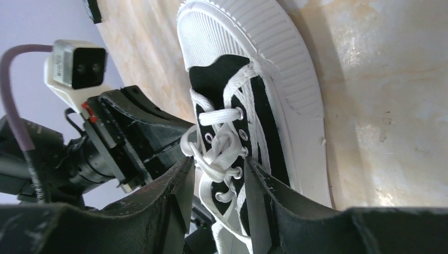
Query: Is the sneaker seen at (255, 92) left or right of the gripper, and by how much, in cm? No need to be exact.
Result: 2 centimetres right to line up with the sneaker.
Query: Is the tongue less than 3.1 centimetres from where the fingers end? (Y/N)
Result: N
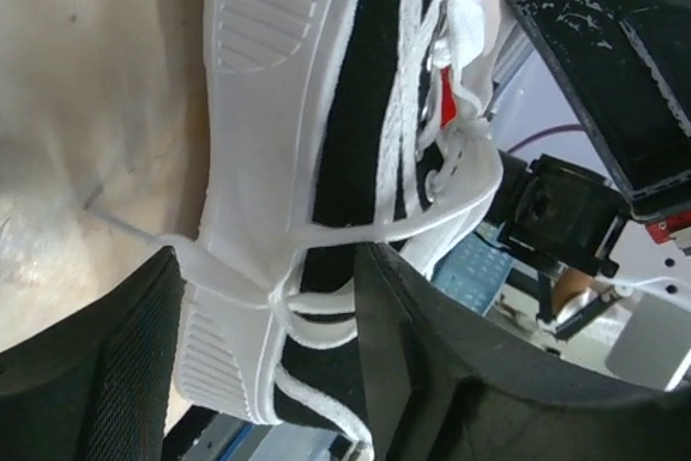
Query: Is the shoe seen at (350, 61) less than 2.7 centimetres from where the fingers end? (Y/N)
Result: N
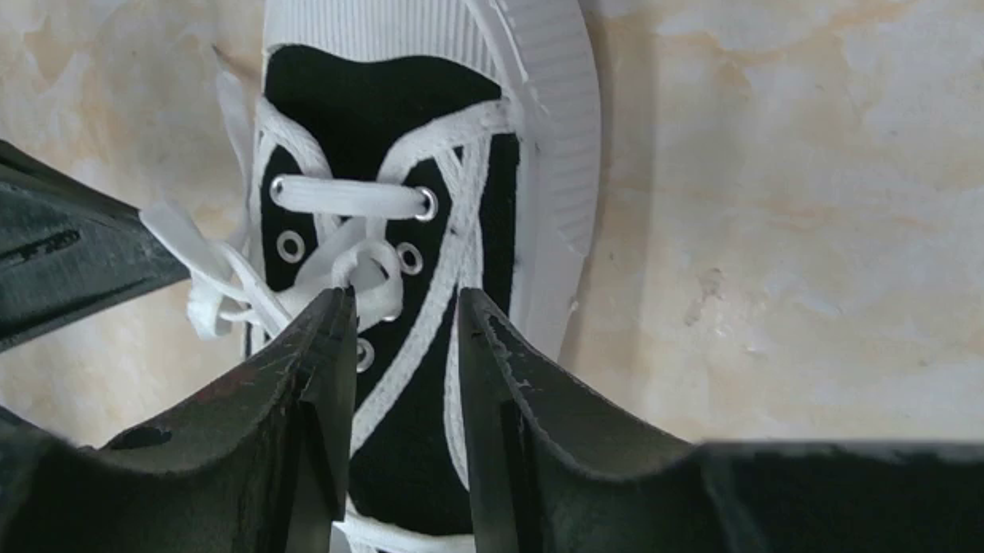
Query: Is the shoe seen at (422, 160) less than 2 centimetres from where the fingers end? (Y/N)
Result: N
